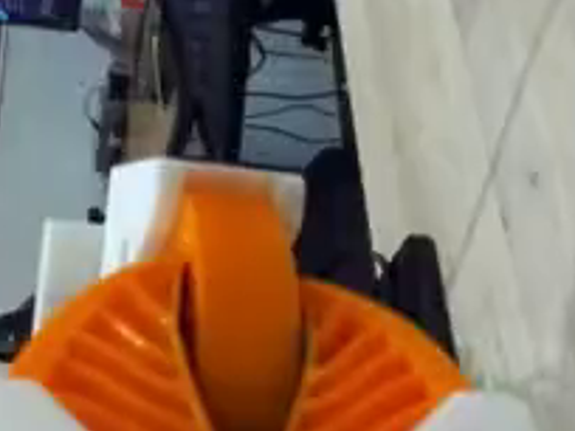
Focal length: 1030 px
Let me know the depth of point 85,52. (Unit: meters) approx. 2.452 m
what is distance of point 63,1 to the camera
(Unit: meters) approx. 1.942 m
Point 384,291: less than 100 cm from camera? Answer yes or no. yes
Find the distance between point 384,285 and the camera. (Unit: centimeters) approx. 52.2 cm
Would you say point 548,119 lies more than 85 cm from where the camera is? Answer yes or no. no
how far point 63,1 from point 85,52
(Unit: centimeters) approx. 51.3 cm
